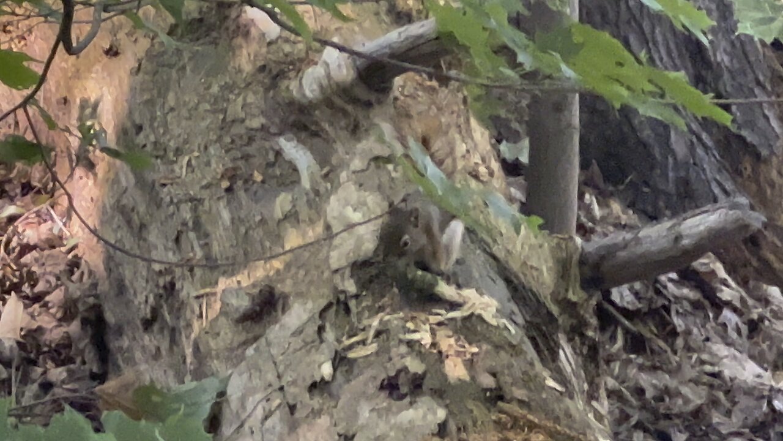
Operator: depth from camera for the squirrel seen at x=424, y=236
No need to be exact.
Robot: 1.3 meters
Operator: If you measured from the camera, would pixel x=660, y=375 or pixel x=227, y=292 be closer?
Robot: Pixel x=227, y=292
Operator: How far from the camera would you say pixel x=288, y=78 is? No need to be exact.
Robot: 1.5 meters
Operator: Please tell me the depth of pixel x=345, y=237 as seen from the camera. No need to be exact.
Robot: 1.3 meters
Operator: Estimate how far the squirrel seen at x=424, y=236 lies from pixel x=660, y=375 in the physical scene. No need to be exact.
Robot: 0.8 meters
